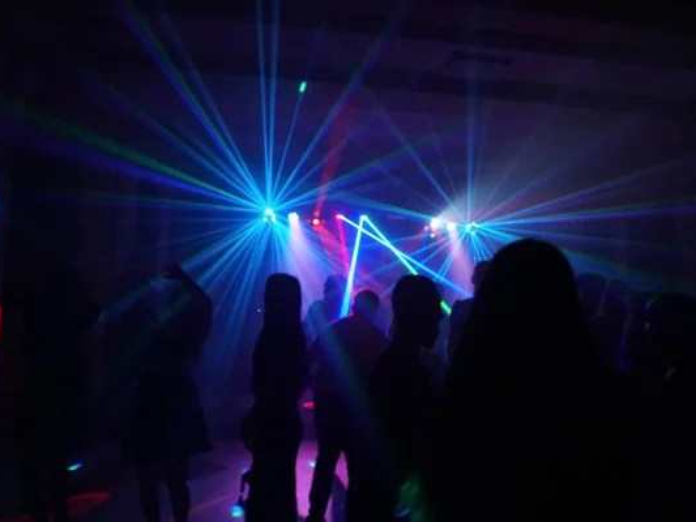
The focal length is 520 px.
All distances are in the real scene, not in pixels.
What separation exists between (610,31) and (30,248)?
5886mm

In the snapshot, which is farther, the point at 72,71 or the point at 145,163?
the point at 145,163

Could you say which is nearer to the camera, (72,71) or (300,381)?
(300,381)

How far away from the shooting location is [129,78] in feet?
18.8

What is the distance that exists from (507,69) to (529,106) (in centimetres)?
124

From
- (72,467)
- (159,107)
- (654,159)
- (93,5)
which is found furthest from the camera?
(654,159)

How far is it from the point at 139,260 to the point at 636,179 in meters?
8.28

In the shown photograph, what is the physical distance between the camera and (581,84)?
19.6 feet

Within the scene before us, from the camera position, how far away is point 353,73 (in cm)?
556

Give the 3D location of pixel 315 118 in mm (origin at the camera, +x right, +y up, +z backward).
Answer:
(-459, 2001, -7309)

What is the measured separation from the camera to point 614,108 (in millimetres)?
6479

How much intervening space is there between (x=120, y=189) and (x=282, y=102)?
2.89m

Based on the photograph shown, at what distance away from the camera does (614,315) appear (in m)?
3.38

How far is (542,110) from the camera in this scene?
6859mm

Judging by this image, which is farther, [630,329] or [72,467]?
[72,467]

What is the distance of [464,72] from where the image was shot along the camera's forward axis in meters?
5.65

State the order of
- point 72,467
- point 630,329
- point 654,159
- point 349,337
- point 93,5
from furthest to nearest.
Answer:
point 654,159
point 72,467
point 93,5
point 349,337
point 630,329

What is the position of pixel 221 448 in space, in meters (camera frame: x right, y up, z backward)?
(-1.51, -2.23, -6.19)

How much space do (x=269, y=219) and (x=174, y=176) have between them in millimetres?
3026

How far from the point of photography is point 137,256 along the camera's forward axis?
8524 mm

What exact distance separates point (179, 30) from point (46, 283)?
2570 mm

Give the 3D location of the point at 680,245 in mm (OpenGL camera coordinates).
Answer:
(5242, 236, -8274)

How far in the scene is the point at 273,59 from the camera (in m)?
5.23
